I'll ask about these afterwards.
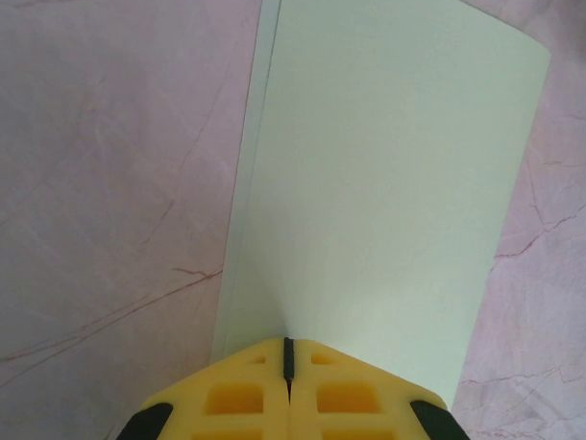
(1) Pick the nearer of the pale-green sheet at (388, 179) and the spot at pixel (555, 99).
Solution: The pale-green sheet at (388, 179)
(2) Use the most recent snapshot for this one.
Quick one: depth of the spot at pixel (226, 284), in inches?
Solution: 3.2 inches
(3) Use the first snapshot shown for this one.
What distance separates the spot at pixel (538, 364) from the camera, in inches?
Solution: 6.9 inches
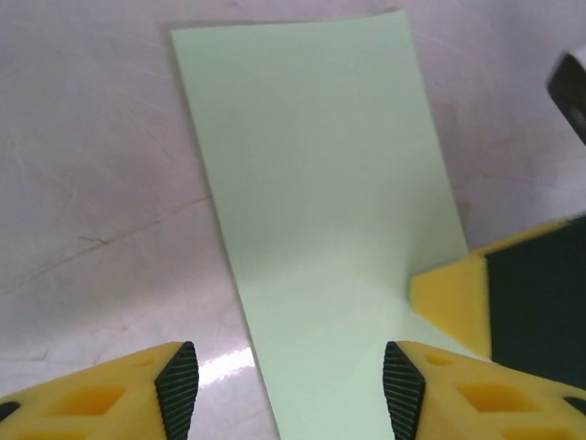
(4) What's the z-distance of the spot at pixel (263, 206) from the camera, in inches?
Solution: 5.5 inches
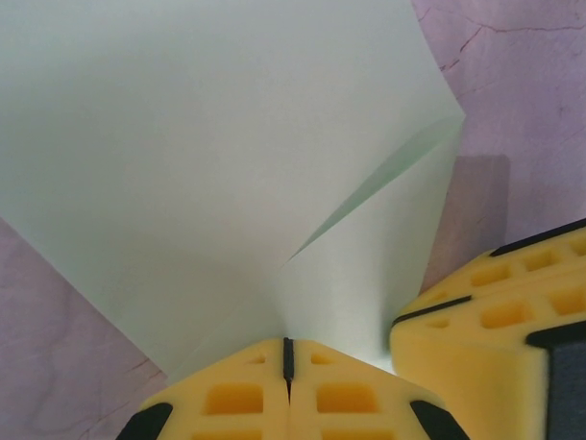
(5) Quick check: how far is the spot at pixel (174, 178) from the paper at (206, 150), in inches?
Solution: 0.3 inches
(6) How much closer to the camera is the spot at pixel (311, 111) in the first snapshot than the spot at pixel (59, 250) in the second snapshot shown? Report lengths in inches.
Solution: 1.2 inches
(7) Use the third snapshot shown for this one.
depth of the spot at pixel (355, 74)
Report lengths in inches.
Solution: 3.5 inches
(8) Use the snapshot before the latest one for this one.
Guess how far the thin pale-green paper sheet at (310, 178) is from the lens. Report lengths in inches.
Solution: 5.8 inches
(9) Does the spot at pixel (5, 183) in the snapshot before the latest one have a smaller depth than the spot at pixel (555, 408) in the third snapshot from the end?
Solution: Yes
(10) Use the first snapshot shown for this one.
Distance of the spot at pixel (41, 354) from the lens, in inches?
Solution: 2.6 inches
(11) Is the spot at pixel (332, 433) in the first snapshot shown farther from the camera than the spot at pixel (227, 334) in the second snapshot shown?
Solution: No
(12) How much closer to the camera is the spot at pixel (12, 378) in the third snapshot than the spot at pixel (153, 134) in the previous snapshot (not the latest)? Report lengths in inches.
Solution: 2.1 inches
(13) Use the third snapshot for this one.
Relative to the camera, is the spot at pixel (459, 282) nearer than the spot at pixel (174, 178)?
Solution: No
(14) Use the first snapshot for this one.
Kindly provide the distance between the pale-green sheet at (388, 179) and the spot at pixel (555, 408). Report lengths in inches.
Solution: 7.4 inches
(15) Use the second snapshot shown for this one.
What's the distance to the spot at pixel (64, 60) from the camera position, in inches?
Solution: 4.3 inches
